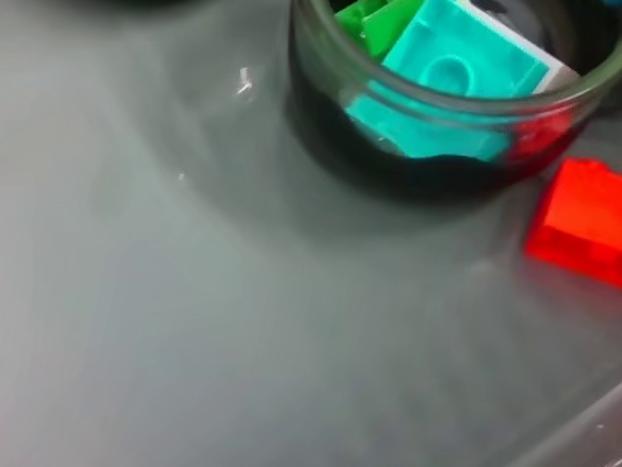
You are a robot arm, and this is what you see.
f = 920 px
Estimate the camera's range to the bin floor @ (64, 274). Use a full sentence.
The range from the camera to the bin floor @ (64, 274) is 8.7 in.
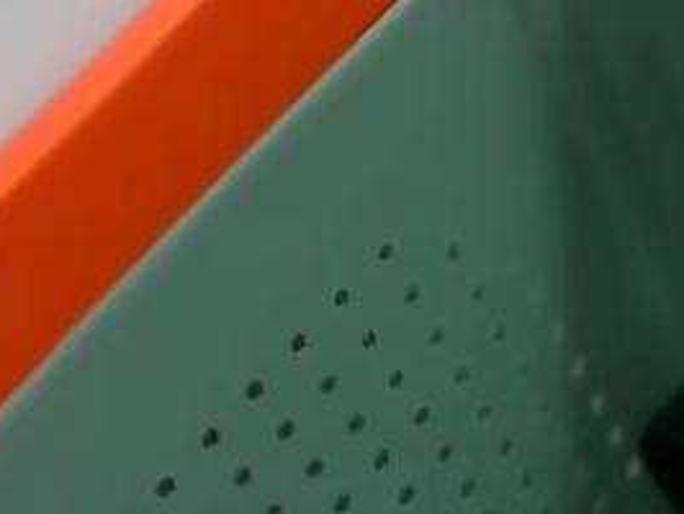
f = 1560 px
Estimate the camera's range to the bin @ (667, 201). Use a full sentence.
The range from the camera to the bin @ (667, 201) is 10.7 in.
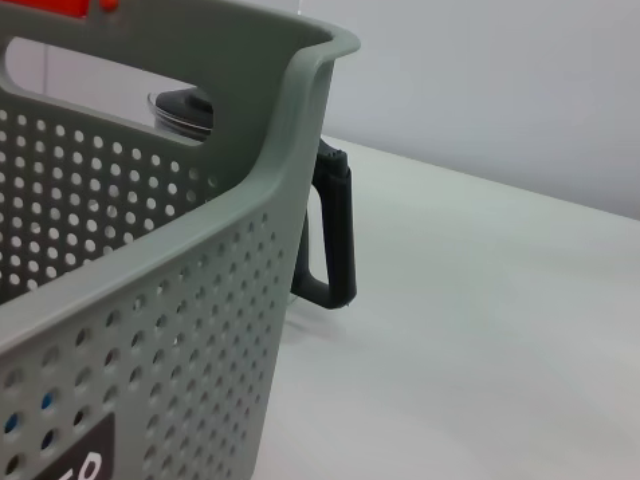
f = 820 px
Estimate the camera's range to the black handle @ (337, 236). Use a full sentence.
The range from the camera to the black handle @ (337, 236) is 17.9 in.
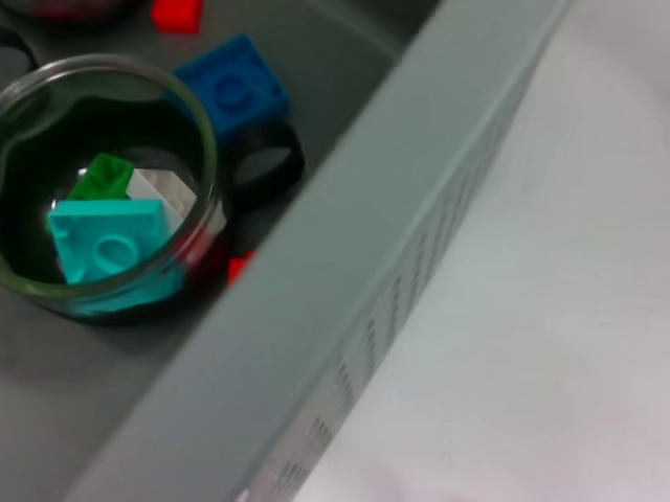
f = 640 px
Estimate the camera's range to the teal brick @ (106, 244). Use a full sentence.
The range from the camera to the teal brick @ (106, 244) is 7.5 in.
